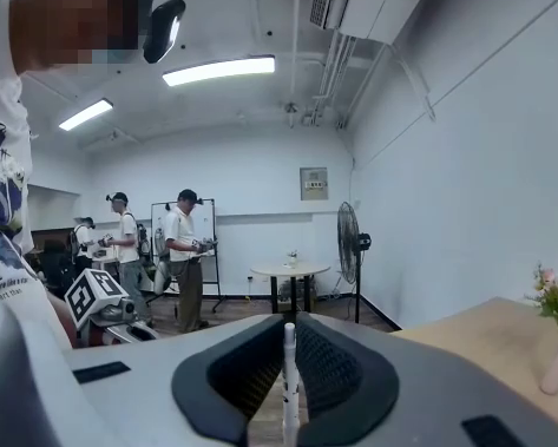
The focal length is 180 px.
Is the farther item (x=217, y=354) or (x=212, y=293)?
(x=212, y=293)

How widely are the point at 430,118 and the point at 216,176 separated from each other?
304.9 cm

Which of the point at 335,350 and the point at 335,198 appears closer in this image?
the point at 335,350

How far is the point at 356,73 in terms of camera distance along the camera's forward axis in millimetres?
1848

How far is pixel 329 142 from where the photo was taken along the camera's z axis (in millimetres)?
2932

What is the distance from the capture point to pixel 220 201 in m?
2.998

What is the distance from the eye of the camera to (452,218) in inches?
38.06

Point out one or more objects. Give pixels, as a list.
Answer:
- pen [290, 395]

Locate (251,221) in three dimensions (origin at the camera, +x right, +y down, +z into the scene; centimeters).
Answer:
(-46.0, -4.0, 299.8)

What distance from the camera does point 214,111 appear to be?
8.717 feet

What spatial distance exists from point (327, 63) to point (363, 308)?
332.7 cm

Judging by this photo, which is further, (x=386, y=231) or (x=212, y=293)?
(x=212, y=293)

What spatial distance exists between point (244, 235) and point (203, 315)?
55.60 inches

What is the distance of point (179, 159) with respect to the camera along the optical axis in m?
3.058

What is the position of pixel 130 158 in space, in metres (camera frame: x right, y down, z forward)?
(-3.198, -1.385, 3.120)

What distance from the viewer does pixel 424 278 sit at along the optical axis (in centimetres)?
127.1

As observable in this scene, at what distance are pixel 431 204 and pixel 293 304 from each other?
6.941ft

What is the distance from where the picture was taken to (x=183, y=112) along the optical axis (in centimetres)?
259.6
